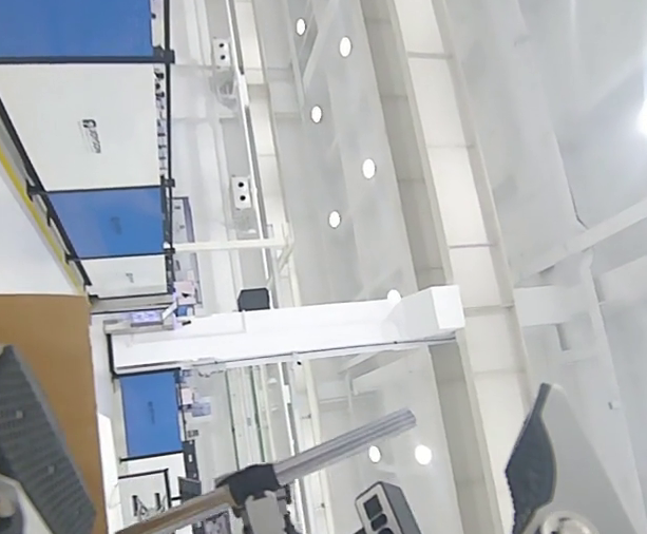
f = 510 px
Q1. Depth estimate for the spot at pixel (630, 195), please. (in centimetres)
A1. That's 433 centimetres.

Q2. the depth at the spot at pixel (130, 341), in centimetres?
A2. 610 centimetres, roughly.

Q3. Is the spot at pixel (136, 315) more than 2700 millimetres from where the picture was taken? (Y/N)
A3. Y.

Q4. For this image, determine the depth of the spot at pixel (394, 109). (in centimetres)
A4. Approximately 644 centimetres.

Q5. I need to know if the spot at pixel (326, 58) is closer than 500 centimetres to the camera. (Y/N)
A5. N.

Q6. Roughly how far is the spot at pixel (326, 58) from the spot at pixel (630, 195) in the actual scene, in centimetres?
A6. Around 469 centimetres, point to point.

